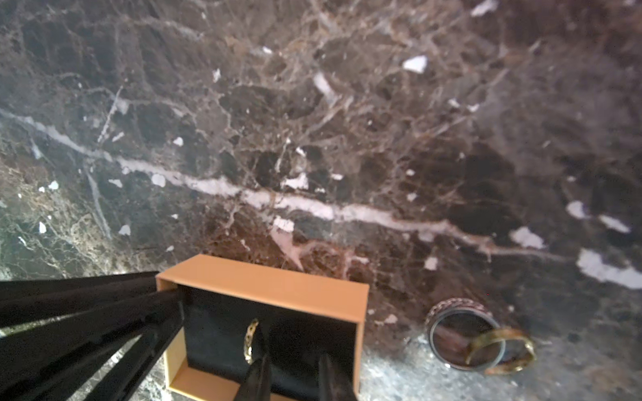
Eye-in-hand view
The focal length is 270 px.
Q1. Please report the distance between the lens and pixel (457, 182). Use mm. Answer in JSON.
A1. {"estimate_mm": 92}

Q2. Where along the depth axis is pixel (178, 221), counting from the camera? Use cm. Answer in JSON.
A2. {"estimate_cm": 12.1}

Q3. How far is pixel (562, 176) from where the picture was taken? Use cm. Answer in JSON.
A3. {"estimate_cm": 8.6}

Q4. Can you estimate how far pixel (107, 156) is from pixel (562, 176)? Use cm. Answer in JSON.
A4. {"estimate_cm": 17.9}

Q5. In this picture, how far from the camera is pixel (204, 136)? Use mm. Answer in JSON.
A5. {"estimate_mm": 111}

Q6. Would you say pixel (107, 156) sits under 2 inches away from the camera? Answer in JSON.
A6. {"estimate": false}

